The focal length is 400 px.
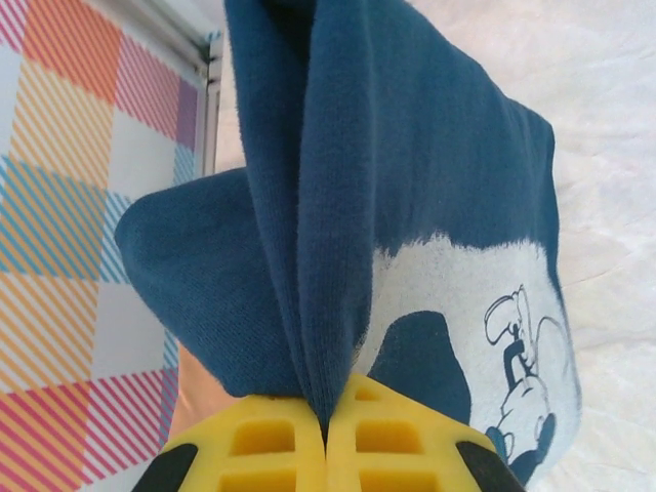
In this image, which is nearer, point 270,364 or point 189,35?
point 270,364

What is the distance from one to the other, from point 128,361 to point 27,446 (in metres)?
0.104

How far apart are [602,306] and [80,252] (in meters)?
0.416

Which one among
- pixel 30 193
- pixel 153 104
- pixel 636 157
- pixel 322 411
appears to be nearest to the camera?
pixel 322 411

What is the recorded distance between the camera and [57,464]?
318 mm

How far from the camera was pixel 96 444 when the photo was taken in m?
0.350

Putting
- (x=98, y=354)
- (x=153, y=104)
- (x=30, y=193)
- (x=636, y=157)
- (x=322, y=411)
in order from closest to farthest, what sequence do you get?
(x=322, y=411) → (x=636, y=157) → (x=30, y=193) → (x=98, y=354) → (x=153, y=104)

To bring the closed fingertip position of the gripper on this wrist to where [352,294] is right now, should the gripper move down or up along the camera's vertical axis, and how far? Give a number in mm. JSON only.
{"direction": "up", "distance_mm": 26}

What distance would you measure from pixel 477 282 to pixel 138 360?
13.94 inches

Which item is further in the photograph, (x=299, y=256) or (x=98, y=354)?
(x=98, y=354)

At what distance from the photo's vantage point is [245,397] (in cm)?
8.0

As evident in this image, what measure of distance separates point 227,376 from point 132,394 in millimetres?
369

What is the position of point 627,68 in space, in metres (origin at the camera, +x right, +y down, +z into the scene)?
(0.227, -0.133, 0.295)

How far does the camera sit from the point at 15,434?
292 millimetres

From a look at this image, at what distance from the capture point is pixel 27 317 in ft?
1.002

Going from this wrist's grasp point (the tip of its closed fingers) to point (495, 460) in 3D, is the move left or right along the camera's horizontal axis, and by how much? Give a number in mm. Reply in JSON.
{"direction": "right", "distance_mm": 24}

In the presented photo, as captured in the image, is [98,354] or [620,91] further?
[98,354]

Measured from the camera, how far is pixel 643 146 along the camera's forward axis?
28.4cm

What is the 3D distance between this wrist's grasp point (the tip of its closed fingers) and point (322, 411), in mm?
22

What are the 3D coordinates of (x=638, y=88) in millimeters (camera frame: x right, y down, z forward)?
(230, -116, 291)

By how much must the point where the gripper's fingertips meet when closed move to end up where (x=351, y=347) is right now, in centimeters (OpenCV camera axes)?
(0.5, -1.5, -1.1)

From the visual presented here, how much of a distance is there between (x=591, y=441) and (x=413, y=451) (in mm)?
277

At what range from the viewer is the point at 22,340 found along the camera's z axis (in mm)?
300

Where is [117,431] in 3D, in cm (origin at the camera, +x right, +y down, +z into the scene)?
(-19.1, 17.1, 37.1)

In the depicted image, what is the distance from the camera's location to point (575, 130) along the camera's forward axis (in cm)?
30.2

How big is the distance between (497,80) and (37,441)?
1.520ft

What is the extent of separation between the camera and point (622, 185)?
0.934ft
